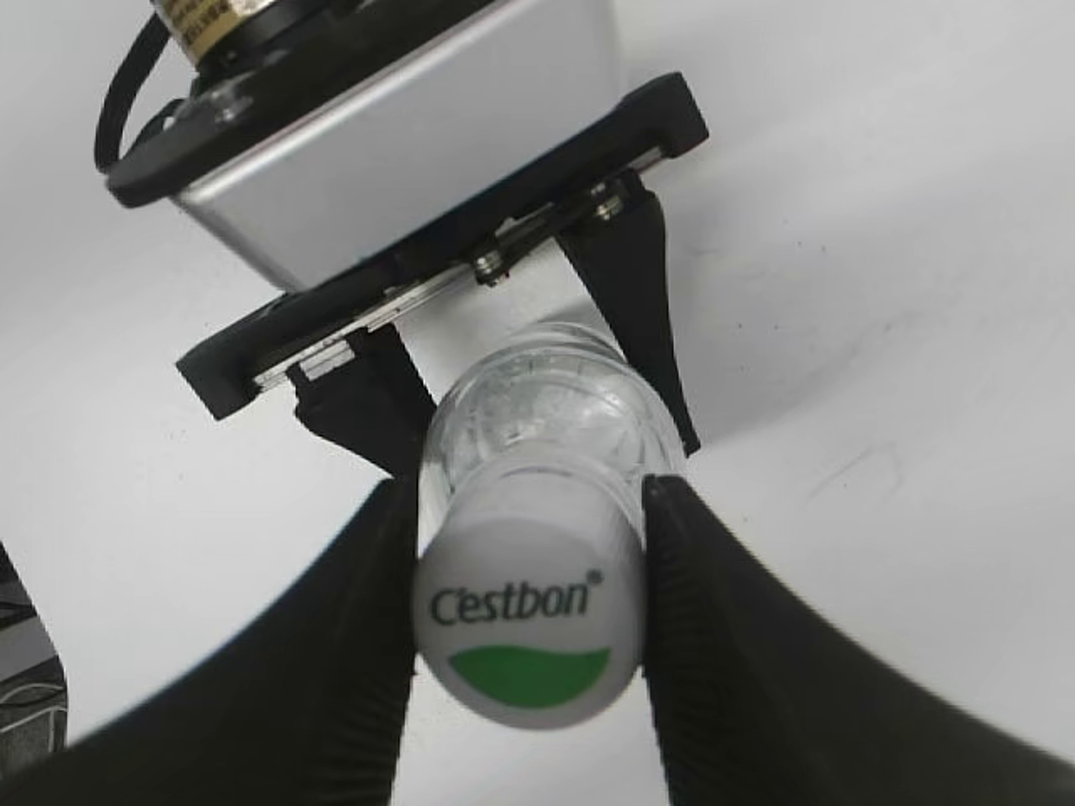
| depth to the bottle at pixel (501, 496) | 4 inches |
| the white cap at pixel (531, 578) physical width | 1 inch |
